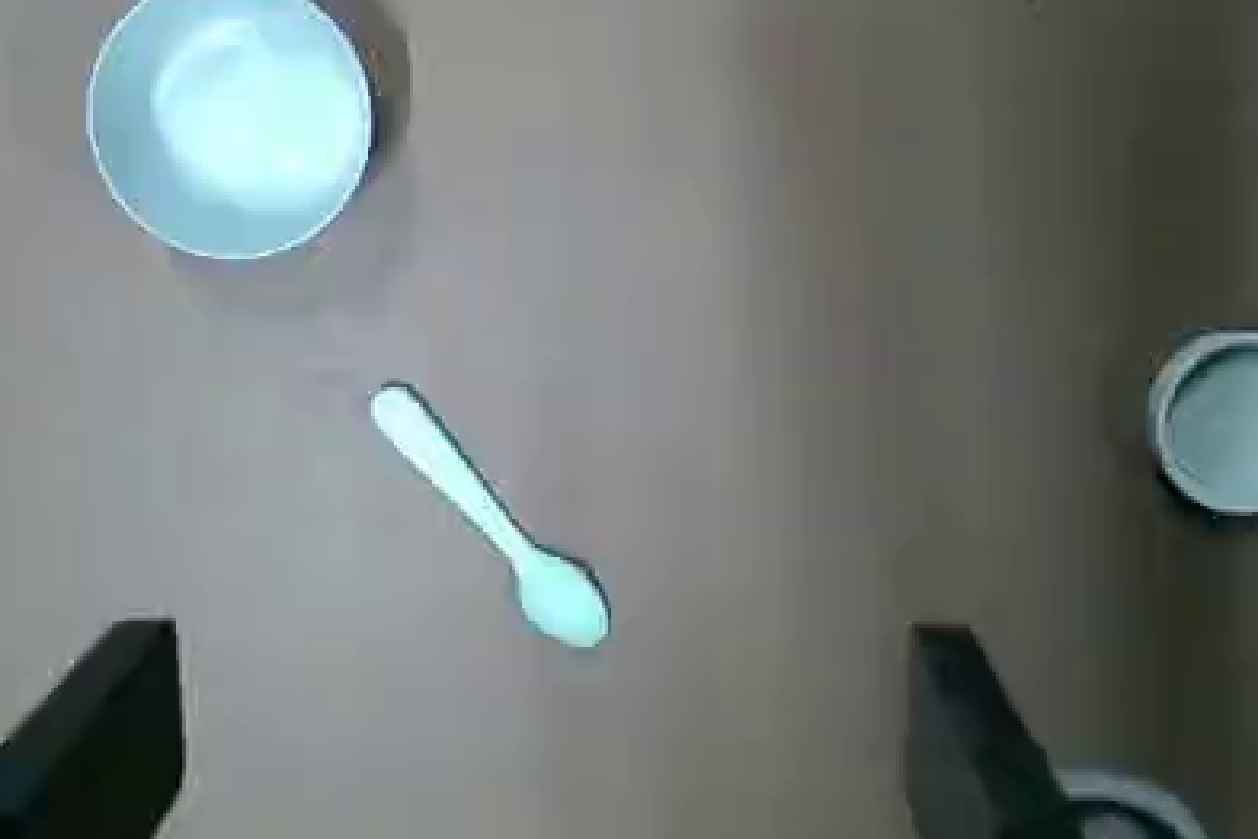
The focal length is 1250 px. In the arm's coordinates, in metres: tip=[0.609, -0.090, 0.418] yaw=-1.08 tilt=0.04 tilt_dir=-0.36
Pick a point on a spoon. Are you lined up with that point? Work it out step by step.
Spoon: at (491, 523)
Where the gripper would land: (590, 257)
Gap right in the image: about -0.048 m
Gap up in the image: about -0.126 m
Image right, in the arm's axes = (cos(yaw), sin(yaw)) = (cos(-1.08), sin(-1.08)) = (0.471, -0.882)
Image up, in the arm's axes = (-sin(yaw), cos(yaw)) = (0.882, 0.471)
Move = gap right * image right + gap up * image up = -0.048 * (0.471, -0.882) + (-0.126) * (0.882, 0.471) = (-0.134, -0.017) m
New position = tip + move = (0.609, -0.090) + (-0.134, -0.017) = (0.475, -0.107) m
Distance to move = sqrt((-0.134)^2 + (-0.017)^2) = 0.135 m
Lined up (within 0.02 m)? 0.135 >= 0.02, so no
